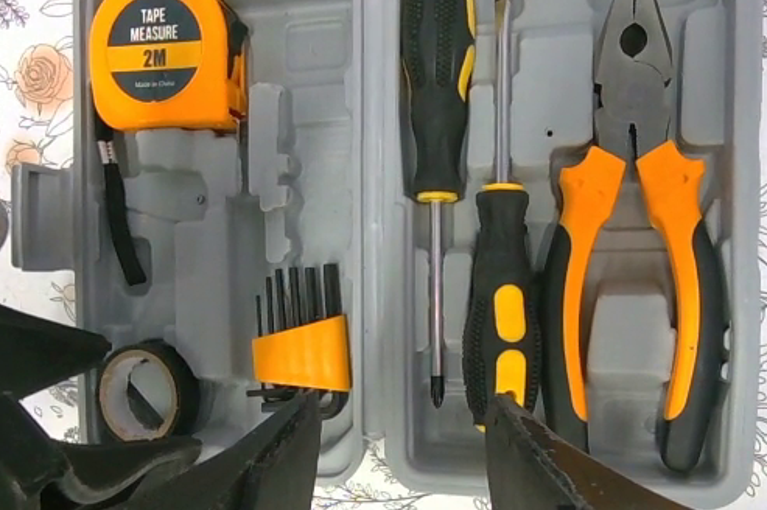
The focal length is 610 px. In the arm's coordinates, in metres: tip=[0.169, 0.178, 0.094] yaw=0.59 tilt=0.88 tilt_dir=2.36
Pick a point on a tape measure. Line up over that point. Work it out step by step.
Tape measure: at (168, 42)
Going straight down, the gripper lands at: (452, 380)
Offset right in the picture ≈ -0.105 m
Offset up in the picture ≈ 0.128 m
Picture right, in the arm's axes = (cos(yaw), sin(yaw)) = (cos(0.59), sin(0.59)) = (0.831, 0.556)
Picture up, in the arm's axes = (-sin(yaw), cos(yaw)) = (-0.556, 0.831)
Move = offset right * picture right + offset up * picture up = -0.105 * (0.831, 0.556) + 0.128 * (-0.556, 0.831) = (-0.158, 0.048) m
Goal = tip + move = (0.169, 0.178) + (-0.158, 0.048) = (0.011, 0.226) m
Distance to move = sqrt((-0.158)^2 + 0.048^2) = 0.165 m
Lined up before the move (within 0.02 m)? 0.165 >= 0.02, so no
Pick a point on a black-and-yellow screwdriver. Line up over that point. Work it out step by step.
Black-and-yellow screwdriver: at (437, 3)
Going straight down, the gripper lands at: (452, 380)
Offset right in the picture ≈ -0.002 m
Offset up in the picture ≈ 0.129 m
Picture right, in the arm's axes = (cos(yaw), sin(yaw)) = (cos(0.59), sin(0.59)) = (0.831, 0.556)
Picture up, in the arm's axes = (-sin(yaw), cos(yaw)) = (-0.556, 0.831)
Move = offset right * picture right + offset up * picture up = -0.002 * (0.831, 0.556) + 0.129 * (-0.556, 0.831) = (-0.073, 0.106) m
Goal = tip + move = (0.169, 0.178) + (-0.073, 0.106) = (0.096, 0.284) m
Distance to move = sqrt((-0.073)^2 + 0.106^2) = 0.129 m
Lined up before the move (within 0.02 m)? 0.129 >= 0.02, so no
